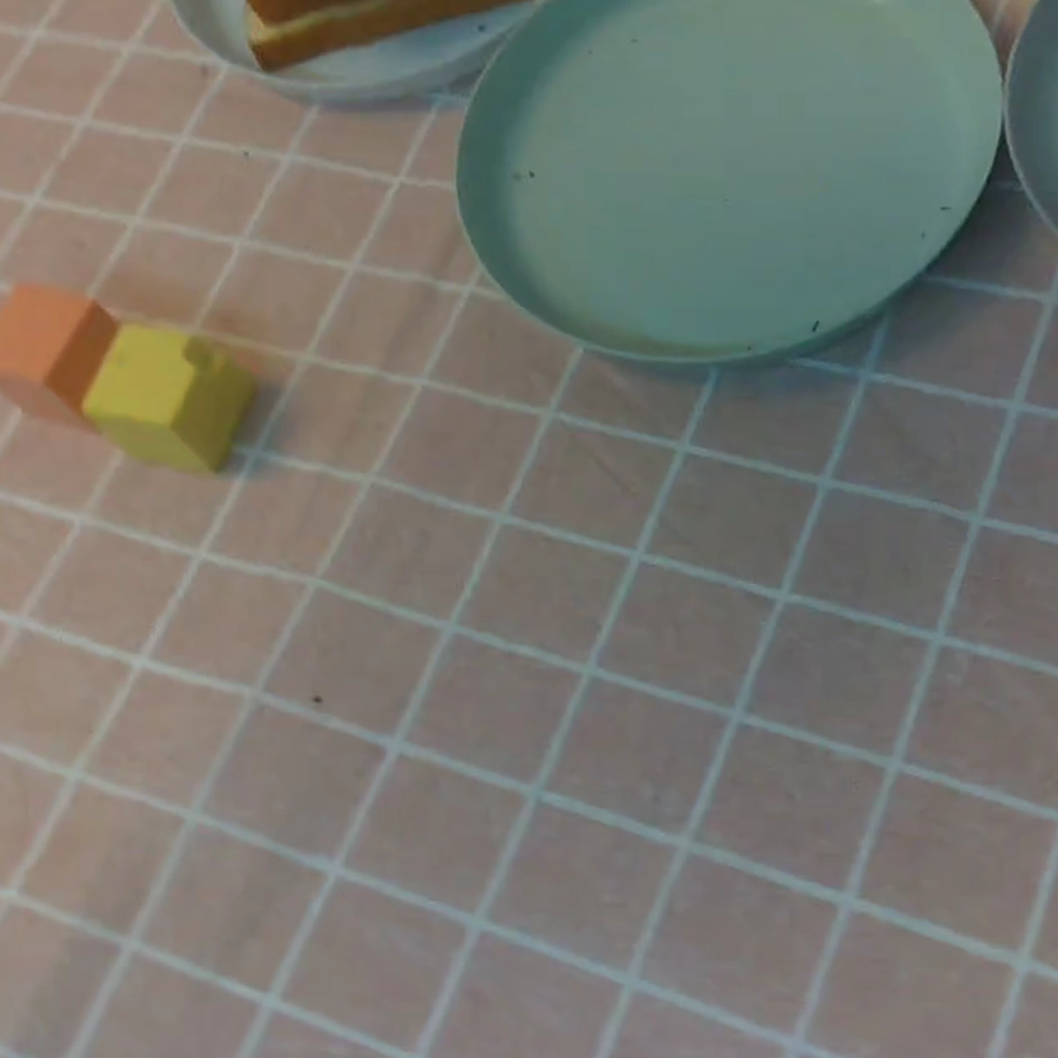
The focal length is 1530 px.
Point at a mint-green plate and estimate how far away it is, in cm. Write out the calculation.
Pixel: (731, 135)
Edge pixels: (461, 140), (998, 140)
Size in pixels = 998 - 461 = 537 px
Physical size: about 18.6 cm
Depth = focal length * physical size / size in pixels = 1530 * 18.6 / 537 = 53.0 cm
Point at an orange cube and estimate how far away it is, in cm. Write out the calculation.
Pixel: (49, 334)
Edge pixels: (27, 412), (57, 289)
Size in pixels = sqrt((57 - 27)^2 + (412 - 289)^2) = 127 px
Physical size: about 4.4 cm
Depth = focal length * physical size / size in pixels = 1530 * 4.4 / 127 = 53.0 cm
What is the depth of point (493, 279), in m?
0.512
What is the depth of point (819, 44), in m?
0.545
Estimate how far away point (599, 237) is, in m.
0.530
